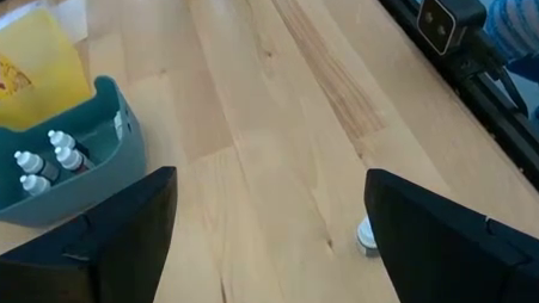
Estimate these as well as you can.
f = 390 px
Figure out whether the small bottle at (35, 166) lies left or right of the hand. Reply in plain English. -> From what I can see, left.
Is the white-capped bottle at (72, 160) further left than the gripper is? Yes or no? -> yes
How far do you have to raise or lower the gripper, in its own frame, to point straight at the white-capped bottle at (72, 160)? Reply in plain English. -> It's 0.103 metres down in the gripper's frame.
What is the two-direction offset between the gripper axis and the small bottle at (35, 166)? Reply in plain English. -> Go 0.200 metres left and 0.114 metres down.
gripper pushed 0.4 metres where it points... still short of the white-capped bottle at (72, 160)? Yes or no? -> no
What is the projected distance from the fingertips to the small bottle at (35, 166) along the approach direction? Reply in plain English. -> 0.230 metres from the fingertips.
